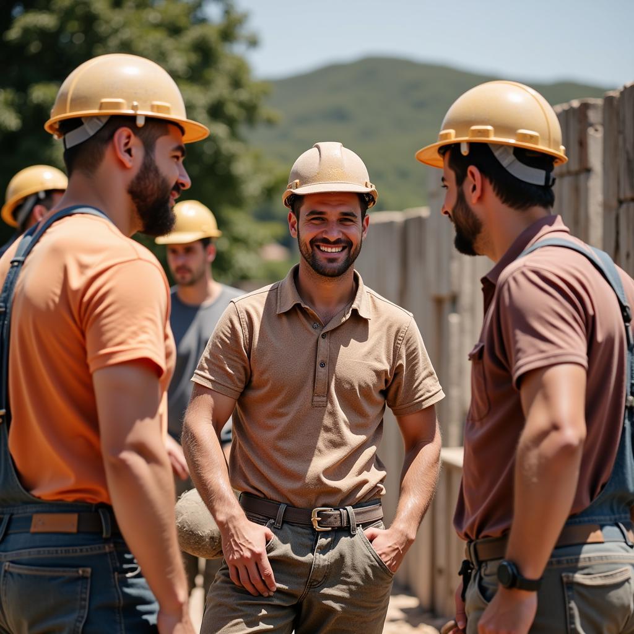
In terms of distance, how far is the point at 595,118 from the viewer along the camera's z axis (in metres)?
4.90

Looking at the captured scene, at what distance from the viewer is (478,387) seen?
2777 millimetres

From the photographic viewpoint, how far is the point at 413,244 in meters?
7.74

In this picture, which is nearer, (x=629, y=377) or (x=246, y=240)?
(x=629, y=377)

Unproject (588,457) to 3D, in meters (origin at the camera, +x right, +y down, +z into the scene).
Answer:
(0.81, 0.42, 2.59)

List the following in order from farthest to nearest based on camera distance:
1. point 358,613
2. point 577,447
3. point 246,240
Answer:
point 246,240 → point 358,613 → point 577,447

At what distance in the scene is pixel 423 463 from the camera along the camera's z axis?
3.65 m

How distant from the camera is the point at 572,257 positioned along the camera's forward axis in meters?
2.62

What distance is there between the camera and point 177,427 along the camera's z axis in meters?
5.91

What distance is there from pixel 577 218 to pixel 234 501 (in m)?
2.77

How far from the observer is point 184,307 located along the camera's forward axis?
20.6 feet

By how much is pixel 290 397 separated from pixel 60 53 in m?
20.5

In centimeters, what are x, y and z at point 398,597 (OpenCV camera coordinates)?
(71, 245, 761)

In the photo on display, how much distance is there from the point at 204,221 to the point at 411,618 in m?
3.59

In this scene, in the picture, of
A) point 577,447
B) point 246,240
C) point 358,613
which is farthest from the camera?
point 246,240

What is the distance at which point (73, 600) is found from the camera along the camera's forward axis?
2.41 metres

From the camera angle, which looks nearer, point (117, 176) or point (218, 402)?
point (117, 176)

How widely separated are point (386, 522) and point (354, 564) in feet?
16.0

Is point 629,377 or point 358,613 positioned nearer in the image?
point 629,377

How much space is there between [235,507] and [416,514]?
765 millimetres

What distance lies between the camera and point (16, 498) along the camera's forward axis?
252 cm

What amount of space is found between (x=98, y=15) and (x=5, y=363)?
20.2 m

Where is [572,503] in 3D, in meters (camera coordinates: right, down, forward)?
(0.72, 0.53, 2.46)
